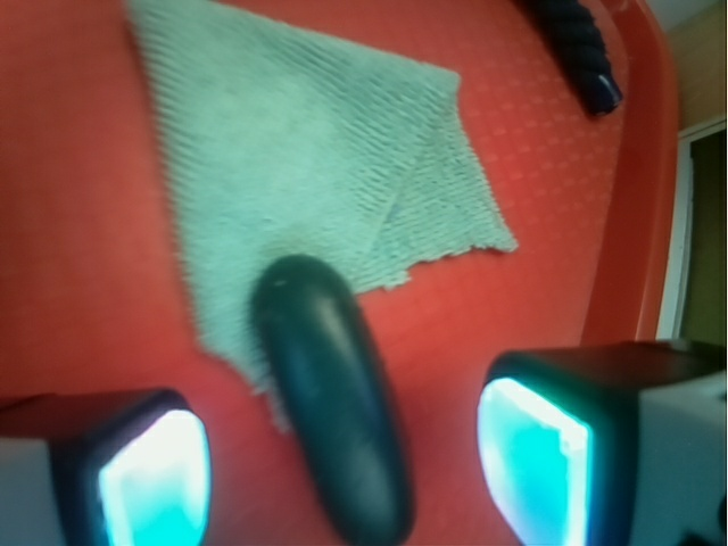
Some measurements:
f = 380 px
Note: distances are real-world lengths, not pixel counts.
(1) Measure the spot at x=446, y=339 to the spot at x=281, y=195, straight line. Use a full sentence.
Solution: The Euclidean distance from the spot at x=446, y=339 to the spot at x=281, y=195 measures 0.063 metres.
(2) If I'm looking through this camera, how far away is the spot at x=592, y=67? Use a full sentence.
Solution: The z-distance from the camera to the spot at x=592, y=67 is 0.137 metres.
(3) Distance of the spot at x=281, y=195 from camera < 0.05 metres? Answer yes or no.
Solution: no
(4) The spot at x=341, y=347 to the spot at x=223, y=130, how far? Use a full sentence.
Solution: A straight line from the spot at x=341, y=347 to the spot at x=223, y=130 would be 0.059 metres long.
